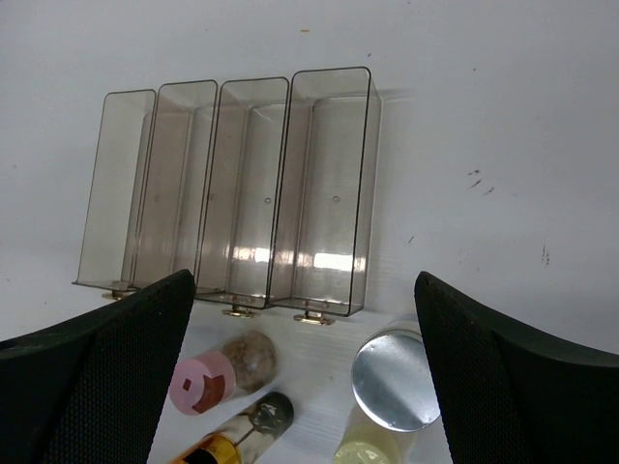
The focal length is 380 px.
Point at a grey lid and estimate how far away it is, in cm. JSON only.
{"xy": [392, 379], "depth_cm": 22.1}
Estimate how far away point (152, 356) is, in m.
0.11
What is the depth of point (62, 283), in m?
0.51
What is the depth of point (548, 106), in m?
0.35
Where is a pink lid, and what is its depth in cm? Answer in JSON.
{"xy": [203, 382], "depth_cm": 31.0}
